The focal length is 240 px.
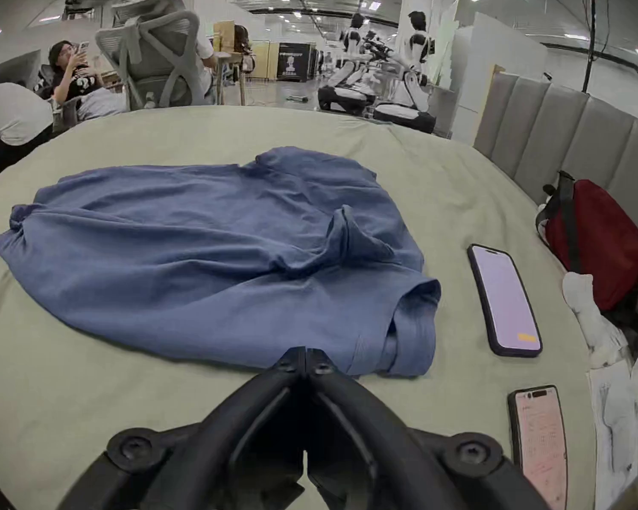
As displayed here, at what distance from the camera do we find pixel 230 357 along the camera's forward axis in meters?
0.162

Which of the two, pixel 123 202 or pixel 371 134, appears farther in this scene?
pixel 371 134

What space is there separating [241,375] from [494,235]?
40.1 centimetres

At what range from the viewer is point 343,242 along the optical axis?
0.725ft

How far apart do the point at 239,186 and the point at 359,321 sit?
249mm

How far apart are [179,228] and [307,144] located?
0.372m

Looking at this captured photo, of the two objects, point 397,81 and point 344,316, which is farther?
point 397,81

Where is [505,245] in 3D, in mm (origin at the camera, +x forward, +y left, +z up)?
(314, -297, 11)

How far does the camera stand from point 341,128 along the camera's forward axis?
2.145 feet

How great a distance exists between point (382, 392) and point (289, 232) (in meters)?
0.181

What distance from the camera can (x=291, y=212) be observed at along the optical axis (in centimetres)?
29.1

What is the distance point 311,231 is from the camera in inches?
10.52

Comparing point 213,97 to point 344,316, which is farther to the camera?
point 213,97

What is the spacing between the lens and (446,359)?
0.183 meters

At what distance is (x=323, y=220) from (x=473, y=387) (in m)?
0.234

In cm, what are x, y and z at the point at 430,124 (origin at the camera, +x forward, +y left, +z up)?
(226.3, -125.4, 142.4)

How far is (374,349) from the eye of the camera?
0.171 meters

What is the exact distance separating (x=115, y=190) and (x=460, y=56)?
3408mm

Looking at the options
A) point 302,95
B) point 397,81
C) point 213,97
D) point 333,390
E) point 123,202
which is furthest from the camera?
point 302,95

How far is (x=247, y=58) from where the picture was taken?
1490 mm

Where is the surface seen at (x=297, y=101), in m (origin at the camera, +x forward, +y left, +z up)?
(3.440, 0.330, 2.495)

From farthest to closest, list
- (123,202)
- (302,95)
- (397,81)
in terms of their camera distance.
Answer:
(302,95) → (397,81) → (123,202)

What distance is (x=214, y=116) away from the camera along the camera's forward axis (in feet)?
2.186
